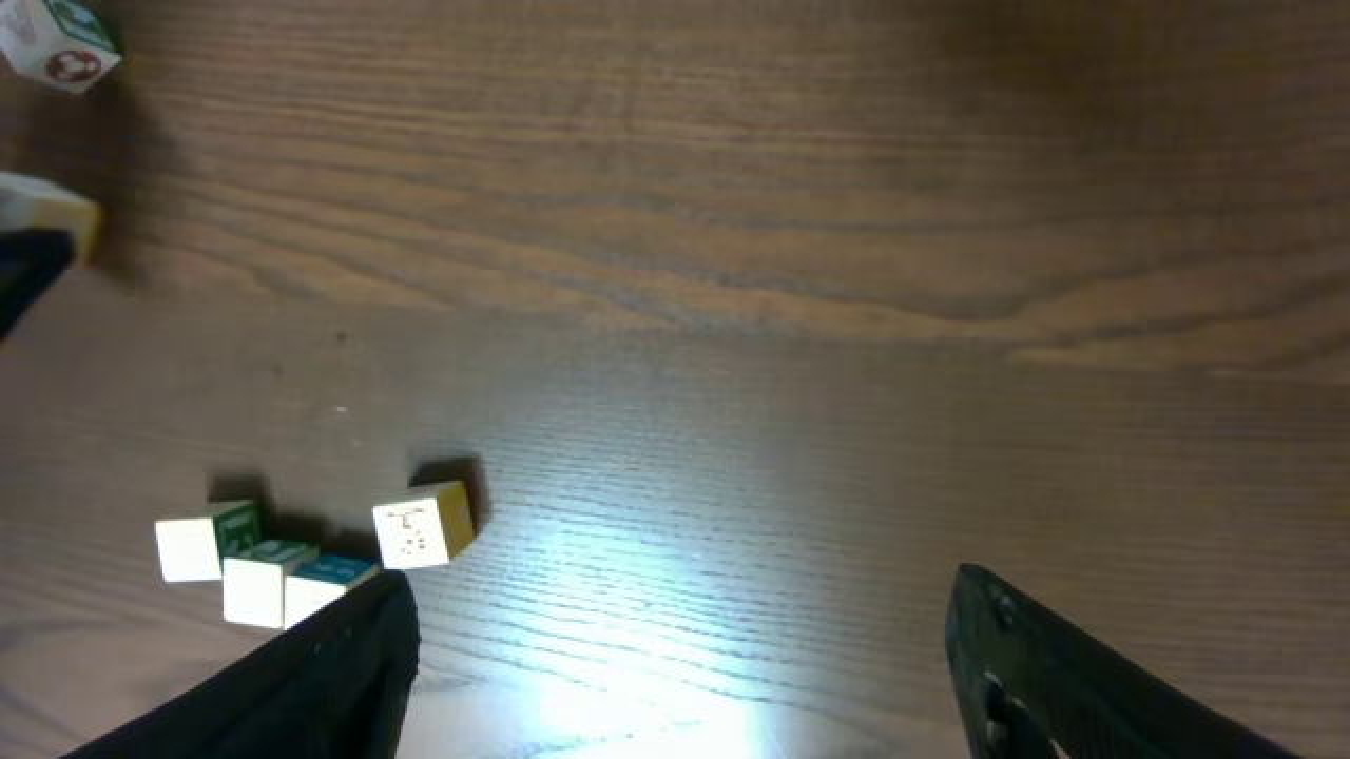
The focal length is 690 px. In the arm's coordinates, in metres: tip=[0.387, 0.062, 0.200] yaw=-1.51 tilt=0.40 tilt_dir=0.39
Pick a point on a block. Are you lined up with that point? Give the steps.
Block: at (199, 538)
Where the gripper would land: (734, 430)
Offset right in the picture ≈ -0.245 m
Offset up in the picture ≈ -0.052 m
Picture right, in the arm's axes = (cos(yaw), sin(yaw)) = (cos(-1.51), sin(-1.51)) = (0.061, -0.998)
Picture up, in the arm's axes = (-sin(yaw), cos(yaw)) = (0.998, 0.061)
Move = offset right × picture right + offset up × picture up = -0.245 × (0.061, -0.998) + (-0.052) × (0.998, 0.061) = (-0.067, 0.241) m
New position = tip + move = (0.387, 0.062) + (-0.067, 0.241) = (0.320, 0.303) m
Length of the move = √((-0.067)² + 0.241²) = 0.250 m
Lined up (within 0.02 m)? 0.250 ≥ 0.02, so no
